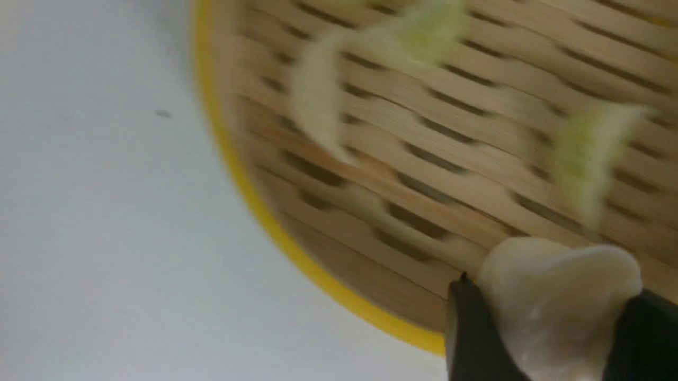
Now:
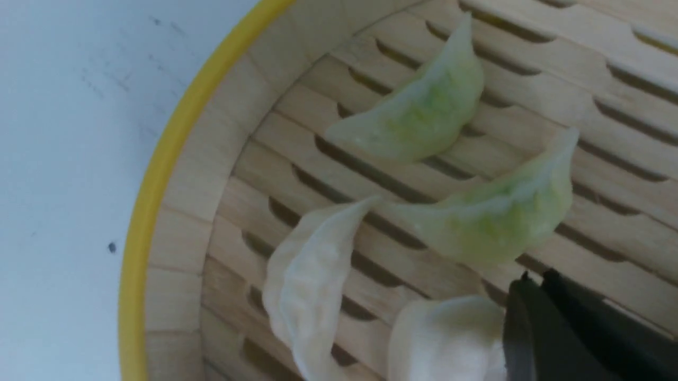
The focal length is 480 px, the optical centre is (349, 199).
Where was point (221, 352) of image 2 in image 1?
[265, 157]
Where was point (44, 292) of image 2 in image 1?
[121, 150]
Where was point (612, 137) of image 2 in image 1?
out of view
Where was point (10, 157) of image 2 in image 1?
[72, 57]
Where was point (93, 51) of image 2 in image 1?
out of view
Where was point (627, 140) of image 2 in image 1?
out of view
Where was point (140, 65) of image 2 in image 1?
out of view
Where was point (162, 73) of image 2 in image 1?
out of view
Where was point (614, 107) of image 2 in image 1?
out of view
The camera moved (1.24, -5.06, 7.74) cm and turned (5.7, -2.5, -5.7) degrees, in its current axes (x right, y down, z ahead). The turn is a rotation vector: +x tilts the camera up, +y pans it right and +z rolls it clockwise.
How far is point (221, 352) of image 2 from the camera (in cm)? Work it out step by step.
Match in image 1: (265, 157)
Lens distortion: small
With the camera's turn undone = (265, 157) rotated by (-5.7, 2.5, 5.7) degrees = (289, 198)
Shift in y = 198 - 352 = -154 px
Pixels from centre = 198 - 199 = -1 px
Depth = (focal length × move down - pixels from centre × move ahead) / shift = (480 × (-5.06) - (-1) × 7.74) / (-154) = (-2428.8 - (-7.74)) / (-154) = -2421.06 / (-154) = 15.7 cm
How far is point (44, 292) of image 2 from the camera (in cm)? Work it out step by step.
Match in image 1: (121, 150)
Lens distortion: small
With the camera's turn undone = (121, 150) rotated by (-5.7, 2.5, 5.7) degrees = (151, 178)
Shift in y = 178 - 292 = -114 px
Pixels from centre = 178 - 199 = -21 px
Depth = (focal length × move down - pixels from centre × move ahead) / shift = (480 × (-5.06) - (-21) × 7.74) / (-114) = (-2428.8 - (-162.54)) / (-114) = -2266.26 / (-114) = 19.9 cm
